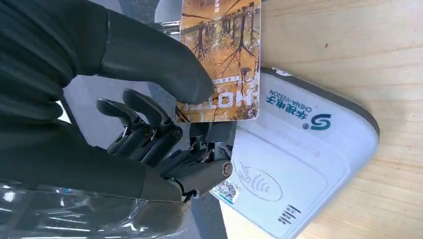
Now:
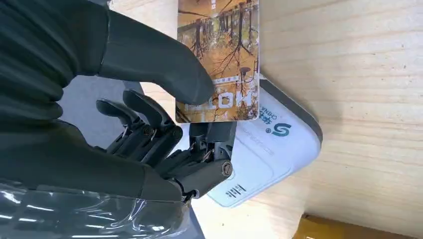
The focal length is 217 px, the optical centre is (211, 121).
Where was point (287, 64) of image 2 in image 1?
[383, 106]
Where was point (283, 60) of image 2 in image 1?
[379, 101]
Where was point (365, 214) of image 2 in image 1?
out of view
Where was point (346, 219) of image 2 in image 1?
out of view
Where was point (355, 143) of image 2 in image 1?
out of view
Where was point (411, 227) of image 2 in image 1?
out of view
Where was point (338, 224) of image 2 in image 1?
out of view
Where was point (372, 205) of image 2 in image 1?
out of view
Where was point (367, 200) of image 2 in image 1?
out of view
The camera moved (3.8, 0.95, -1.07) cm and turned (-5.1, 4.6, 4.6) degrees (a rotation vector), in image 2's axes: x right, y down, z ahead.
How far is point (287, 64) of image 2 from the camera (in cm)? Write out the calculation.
Same point in image 1: (383, 106)
Lens distortion: small
With the camera's turn undone = (383, 106) rotated by (5.1, -4.6, -4.6) degrees = (356, 75)
Shift in x = 356 - 287 = 69 px
Pixels from centre = 356 - 211 = 145 px
Depth = (focal length * move right - pixels from centre * move ahead) / shift = (217 * 3.8 - 145 * (-1.07)) / 69 = (824.6 - (-155.15)) / 69 = 979.75 / 69 = 14.2 cm
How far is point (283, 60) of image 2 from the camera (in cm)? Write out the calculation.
Same point in image 1: (379, 101)
Lens distortion: small
With the camera's turn undone = (379, 101) rotated by (5.1, -4.6, -4.6) degrees = (352, 71)
Shift in x = 352 - 283 = 69 px
Pixels from centre = 352 - 211 = 141 px
Depth = (focal length * move right - pixels from centre * move ahead) / shift = (217 * 3.8 - 141 * (-1.07)) / 69 = (824.6 - (-150.87)) / 69 = 975.47 / 69 = 14.1 cm
